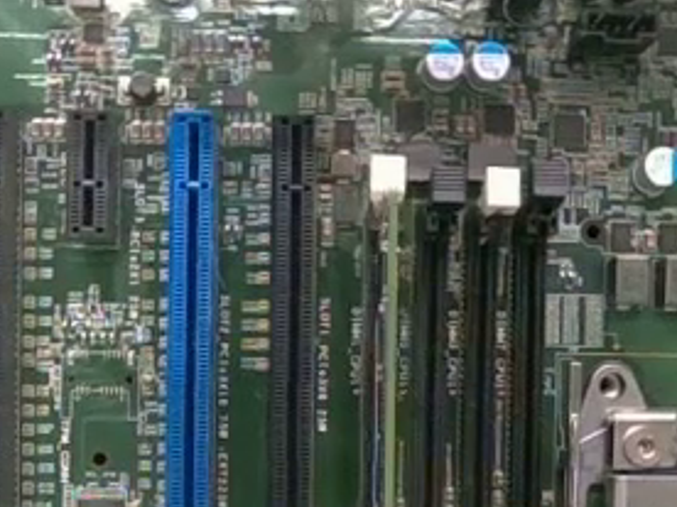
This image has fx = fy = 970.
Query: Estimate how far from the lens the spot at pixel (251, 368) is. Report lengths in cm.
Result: 20.0
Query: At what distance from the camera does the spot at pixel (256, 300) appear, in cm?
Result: 20.2
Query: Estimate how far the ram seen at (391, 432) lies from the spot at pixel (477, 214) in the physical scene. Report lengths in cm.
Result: 4.8
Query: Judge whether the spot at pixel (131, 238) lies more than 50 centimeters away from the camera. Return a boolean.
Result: false
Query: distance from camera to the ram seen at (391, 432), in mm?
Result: 198
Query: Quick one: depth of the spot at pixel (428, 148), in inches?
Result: 8.1
